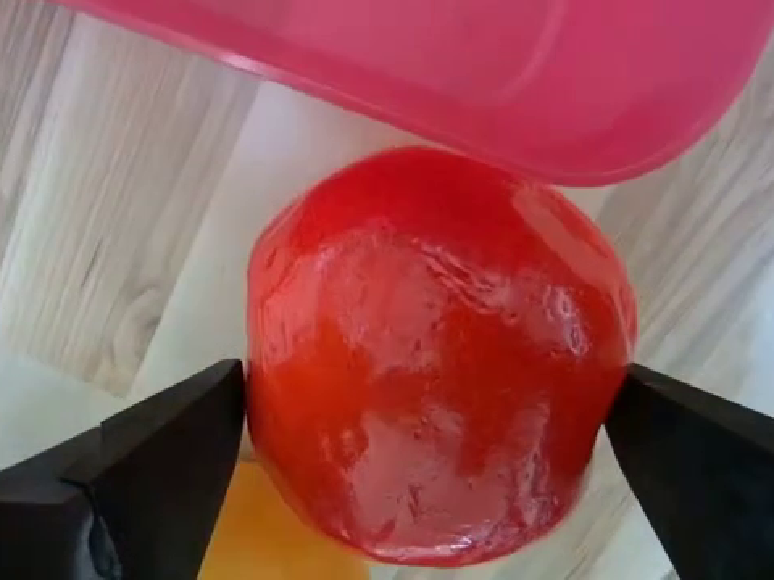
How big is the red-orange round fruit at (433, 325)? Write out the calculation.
True size ≈ 6.9 cm
Opposite edges: (349, 545), (493, 169)
Size in the image = √((493 - 349)² + (545 - 169)²) = 403 px
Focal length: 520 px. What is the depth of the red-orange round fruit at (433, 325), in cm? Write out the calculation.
Distance from the camera = focal length × true size / size in the image = 520 × 6.9 / 403 = 8.9 cm
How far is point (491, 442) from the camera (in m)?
0.086
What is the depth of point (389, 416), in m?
0.085
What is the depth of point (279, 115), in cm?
12.9
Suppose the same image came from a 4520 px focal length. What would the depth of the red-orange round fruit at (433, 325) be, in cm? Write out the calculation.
Distance from the camera = focal length × true size / size in the image = 4520 × 6.9 / 403 = 77.4 cm
